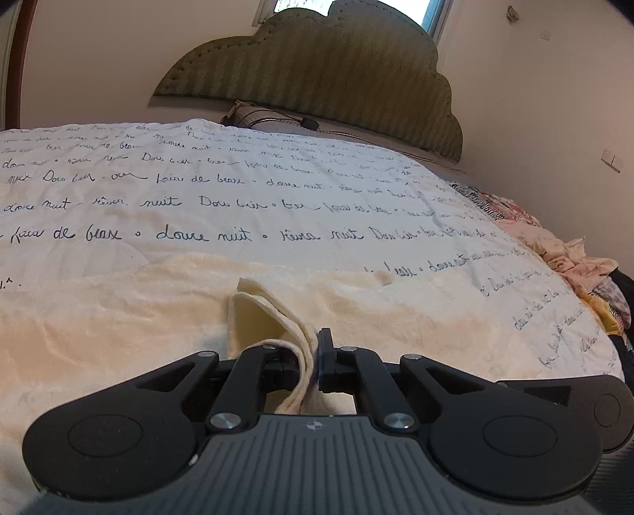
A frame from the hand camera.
does point (331, 473) sit closer to the lens than point (266, 85) does
=> yes
Range to point (481, 217)? Measure in centimetres. Use a full sentence.
=> Point (481, 217) lies at roughly 67.4cm from the camera.
Could you estimate how far point (266, 93) is from the camera? Measure in centimetres. Use a full sentence.
=> Point (266, 93) appears at a camera distance of 122.3cm.
Point (232, 268) is how far from the camera? Measure in centimetres. Use a full sentence.
=> From the viewpoint of this photo, point (232, 268) is 22.0cm away.
Is point (303, 256) nearer to the point the photo was taken from than point (114, 352)?
=> no
